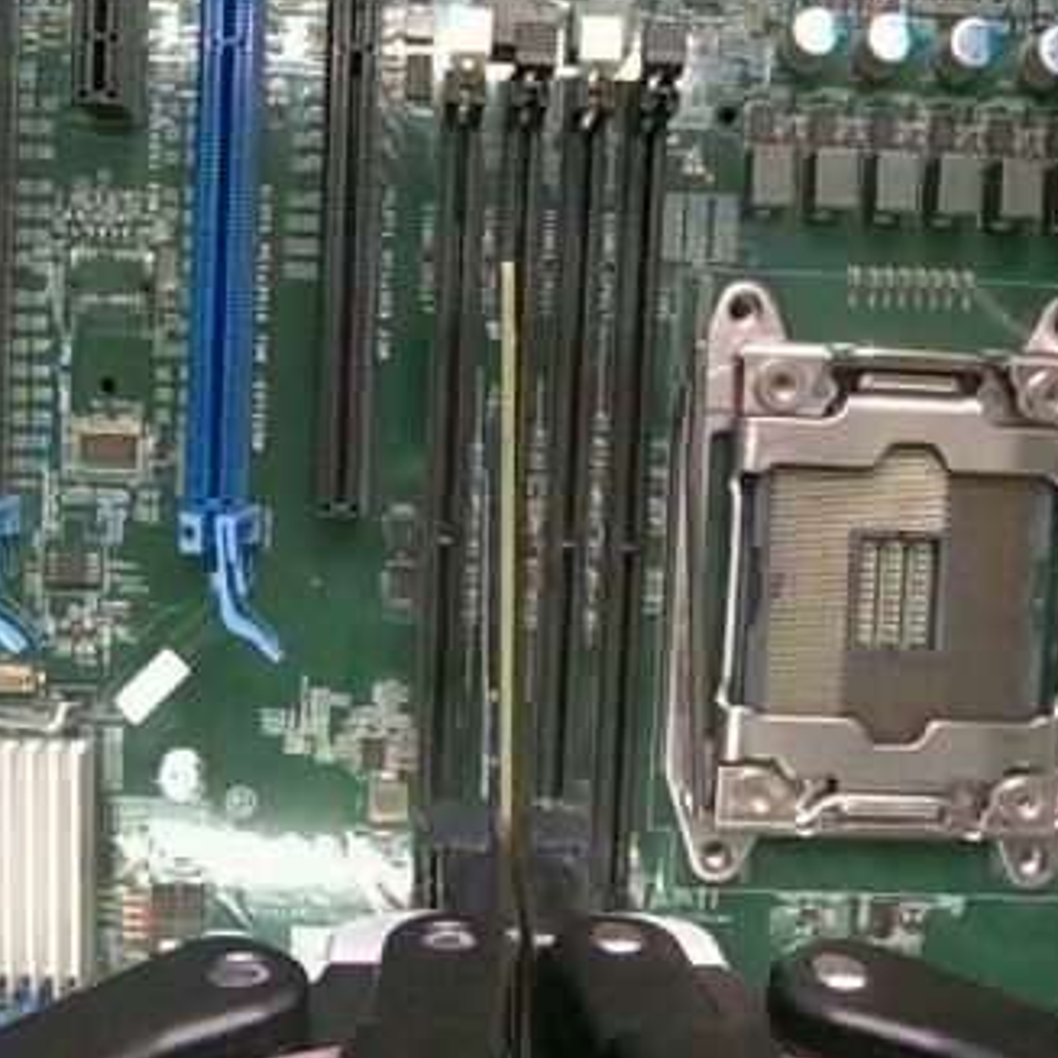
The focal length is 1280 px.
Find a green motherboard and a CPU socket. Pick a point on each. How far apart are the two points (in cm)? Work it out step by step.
Green motherboard: pixel (273, 726), depth ≈ 22.0 cm
CPU socket: pixel (897, 516), depth ≈ 21.7 cm
Offset in the image plane ≈ 11.3 cm
Depth offset = 22.0 − 21.7 = 0.3 cm
Total distance = √(offset in the image plane² + depth offset²) = √(11.3² + 0.3²) = 11.3 cm
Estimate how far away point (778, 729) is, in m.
0.216
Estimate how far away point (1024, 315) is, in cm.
21.8
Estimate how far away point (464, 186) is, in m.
0.212
